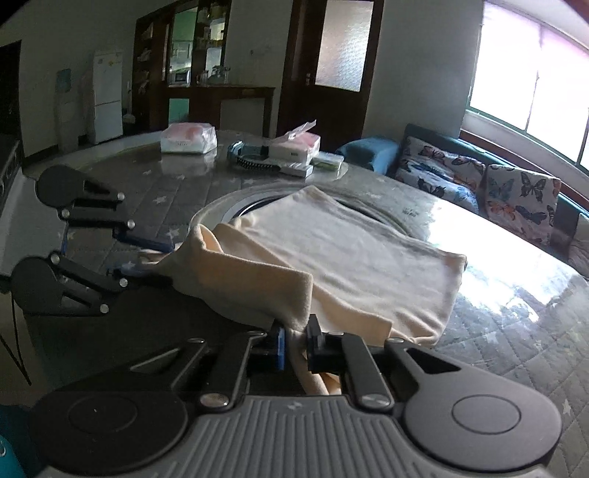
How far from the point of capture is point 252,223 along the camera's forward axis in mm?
359

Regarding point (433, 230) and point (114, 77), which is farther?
point (114, 77)

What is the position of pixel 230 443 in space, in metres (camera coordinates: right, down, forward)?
(-0.013, 0.039, 0.045)

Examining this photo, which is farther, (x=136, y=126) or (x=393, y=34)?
(x=136, y=126)

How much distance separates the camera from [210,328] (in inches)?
8.46

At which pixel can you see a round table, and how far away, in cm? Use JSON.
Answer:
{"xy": [497, 320], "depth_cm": 25.6}

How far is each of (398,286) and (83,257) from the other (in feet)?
1.228

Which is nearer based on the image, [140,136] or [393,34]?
[393,34]

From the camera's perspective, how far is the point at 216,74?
231.8 cm

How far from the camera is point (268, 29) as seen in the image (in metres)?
2.018

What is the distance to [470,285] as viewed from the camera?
307 millimetres

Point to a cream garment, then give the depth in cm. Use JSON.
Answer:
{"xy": [342, 253], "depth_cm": 33.1}

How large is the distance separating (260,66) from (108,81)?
2.479 meters

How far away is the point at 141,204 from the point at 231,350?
381mm

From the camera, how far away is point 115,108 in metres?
3.000

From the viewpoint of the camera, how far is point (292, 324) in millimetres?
145

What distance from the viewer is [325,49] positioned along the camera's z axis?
214.9 centimetres

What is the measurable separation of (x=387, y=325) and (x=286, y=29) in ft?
9.280

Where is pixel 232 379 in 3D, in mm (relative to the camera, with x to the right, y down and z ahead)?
(-17, 34, 67)
